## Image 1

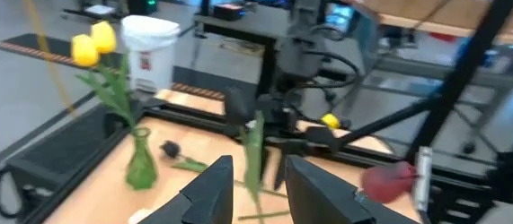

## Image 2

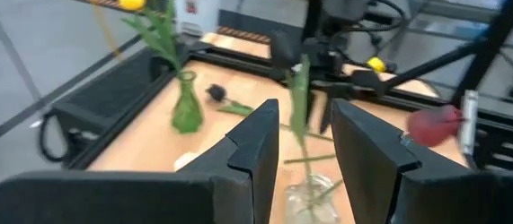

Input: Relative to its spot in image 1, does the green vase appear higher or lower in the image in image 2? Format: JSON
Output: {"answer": "higher"}
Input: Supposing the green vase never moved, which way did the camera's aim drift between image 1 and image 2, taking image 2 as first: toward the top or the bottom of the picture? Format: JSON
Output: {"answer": "the top"}
